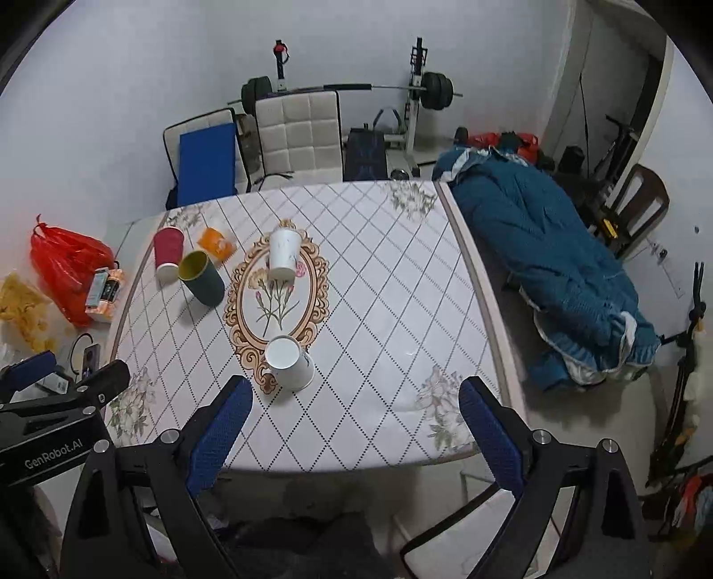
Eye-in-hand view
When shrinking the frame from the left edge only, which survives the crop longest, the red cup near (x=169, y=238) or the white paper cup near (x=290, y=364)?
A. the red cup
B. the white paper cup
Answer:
B
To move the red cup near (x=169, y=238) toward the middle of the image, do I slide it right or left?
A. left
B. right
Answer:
B
